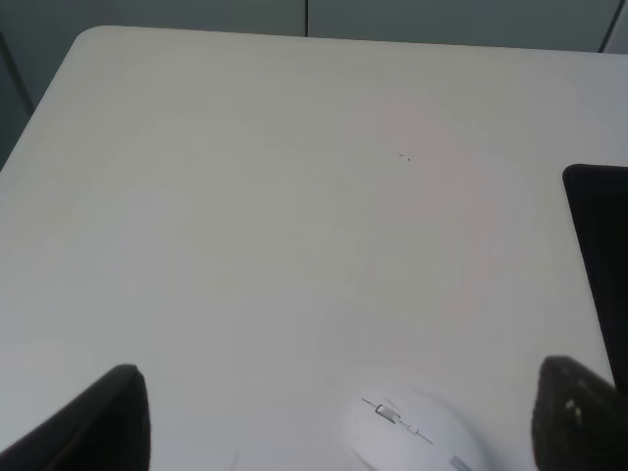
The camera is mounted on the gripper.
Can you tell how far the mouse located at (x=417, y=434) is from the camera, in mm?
About 350 millimeters.
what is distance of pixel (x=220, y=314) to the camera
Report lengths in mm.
I'd estimate 423 millimeters.
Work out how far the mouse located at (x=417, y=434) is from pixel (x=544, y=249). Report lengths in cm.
20.3 centimeters or so.
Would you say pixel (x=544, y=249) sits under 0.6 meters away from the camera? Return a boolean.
true
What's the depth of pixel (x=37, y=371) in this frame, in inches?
Approximately 15.3 inches.
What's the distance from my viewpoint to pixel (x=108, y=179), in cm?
Around 49.7 centimeters.
